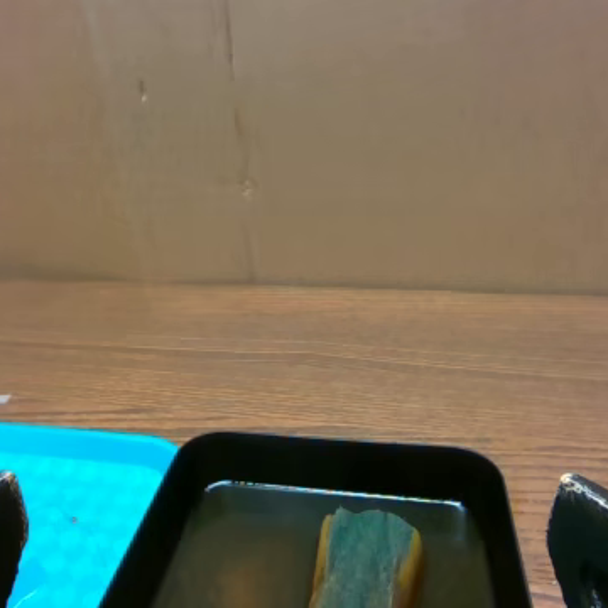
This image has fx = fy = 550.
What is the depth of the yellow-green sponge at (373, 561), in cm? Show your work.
True size ≈ 4.4 cm
Edge pixels: (326, 557), (417, 565)
Size in pixels = √((417 − 326)² + (565 − 557)²) = 91 px
Distance = focal length × true size / size in pixels = 550 × 4.4 / 91 = 26.6 cm
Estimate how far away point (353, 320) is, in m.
0.563
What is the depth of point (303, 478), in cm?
34.0
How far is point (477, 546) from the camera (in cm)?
29.7
